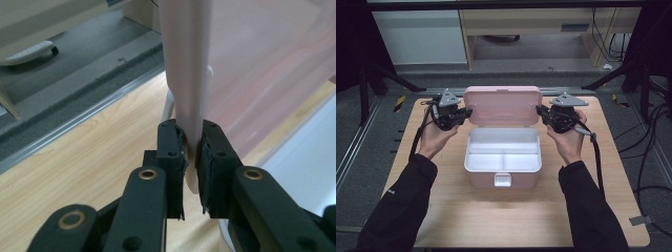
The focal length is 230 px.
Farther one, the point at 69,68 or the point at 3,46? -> The point at 69,68.
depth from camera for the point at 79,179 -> 0.317 metres.
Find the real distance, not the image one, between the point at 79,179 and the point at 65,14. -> 1.213 metres.
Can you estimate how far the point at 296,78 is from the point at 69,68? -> 1.616 metres.
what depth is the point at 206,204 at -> 0.083 metres.
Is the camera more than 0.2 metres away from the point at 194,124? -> No.
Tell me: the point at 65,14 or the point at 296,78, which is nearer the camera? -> The point at 296,78.
